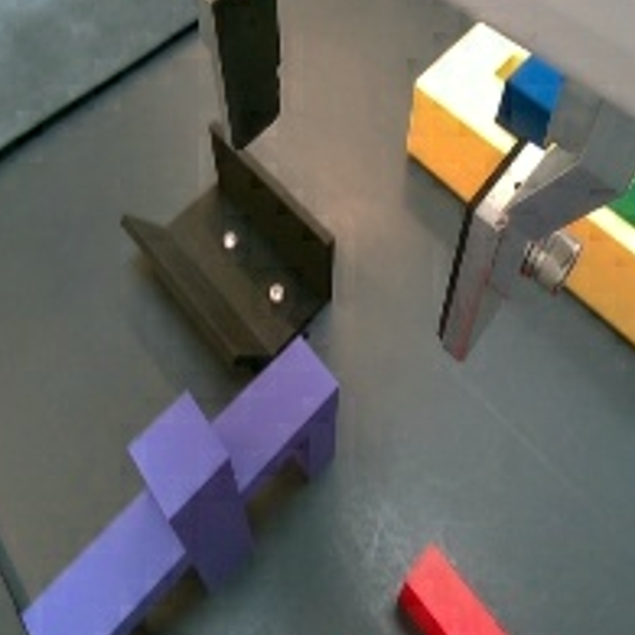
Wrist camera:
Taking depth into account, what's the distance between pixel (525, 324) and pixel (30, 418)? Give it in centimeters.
That's roughly 33.3 centimetres.
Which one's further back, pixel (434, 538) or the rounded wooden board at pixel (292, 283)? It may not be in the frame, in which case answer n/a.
n/a
